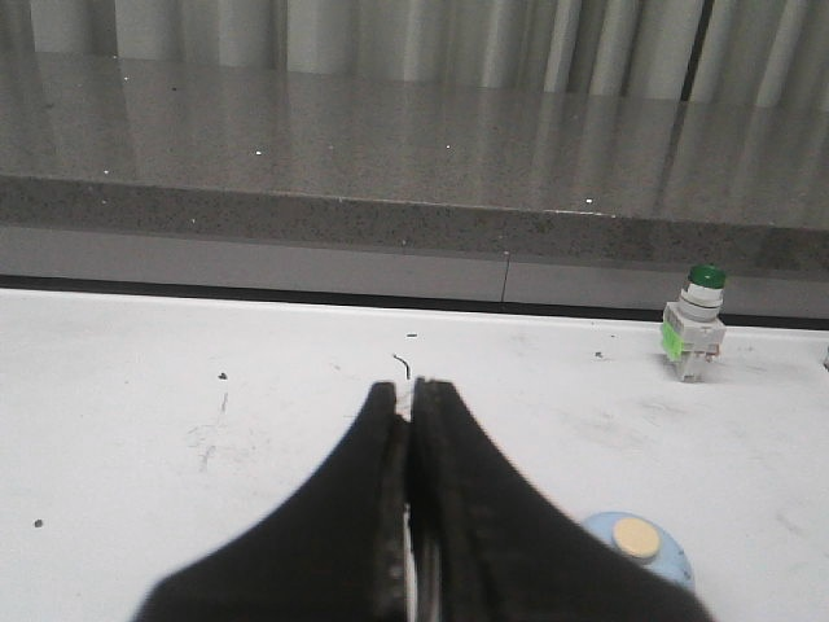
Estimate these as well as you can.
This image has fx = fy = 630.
Input: With only the camera's flash lighting them and equally reflective surfaces, which should I tell someone will look dimmer, the bell or the green-capped push button located at (696, 320)?
Output: the green-capped push button
Input: If a lamp at the camera lit two equally pale objects, which would get more light, the bell or the green-capped push button located at (696, 320)?
Output: the bell
